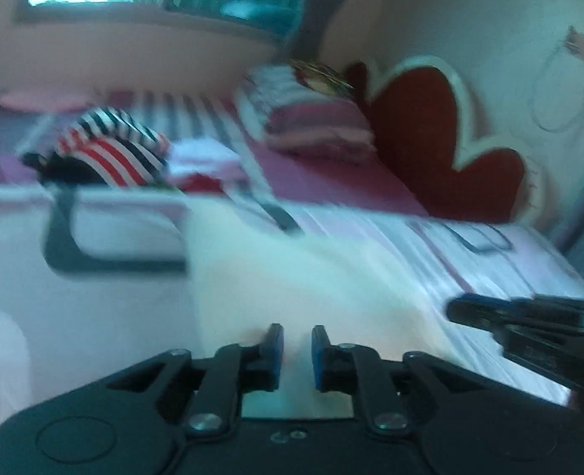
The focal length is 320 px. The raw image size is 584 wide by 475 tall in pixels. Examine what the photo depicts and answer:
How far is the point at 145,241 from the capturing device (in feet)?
0.76

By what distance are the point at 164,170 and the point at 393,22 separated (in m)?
1.55

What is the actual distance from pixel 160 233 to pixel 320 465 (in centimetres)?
23.5

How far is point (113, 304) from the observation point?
0.579ft

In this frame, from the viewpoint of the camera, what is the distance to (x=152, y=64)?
4.318ft

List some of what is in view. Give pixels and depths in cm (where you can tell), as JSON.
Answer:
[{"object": "headboard", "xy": [429, 139], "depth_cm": 119.5}, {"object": "cream garment", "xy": [290, 291]}]

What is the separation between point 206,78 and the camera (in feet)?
4.86

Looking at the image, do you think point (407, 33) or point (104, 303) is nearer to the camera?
point (104, 303)

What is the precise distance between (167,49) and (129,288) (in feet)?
5.18

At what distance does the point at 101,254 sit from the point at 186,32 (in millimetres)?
1568

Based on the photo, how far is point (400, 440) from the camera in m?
0.05

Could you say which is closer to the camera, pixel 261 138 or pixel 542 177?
pixel 542 177

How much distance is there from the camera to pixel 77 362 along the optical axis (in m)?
0.14

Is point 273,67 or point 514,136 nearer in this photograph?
point 514,136

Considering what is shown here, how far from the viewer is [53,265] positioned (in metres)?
0.18

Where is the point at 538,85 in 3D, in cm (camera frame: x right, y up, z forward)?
(89.8, 58.9, 80.1)

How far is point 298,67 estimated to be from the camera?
133.3 centimetres

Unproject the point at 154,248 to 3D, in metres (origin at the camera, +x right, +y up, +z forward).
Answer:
(-0.108, -0.007, 0.231)
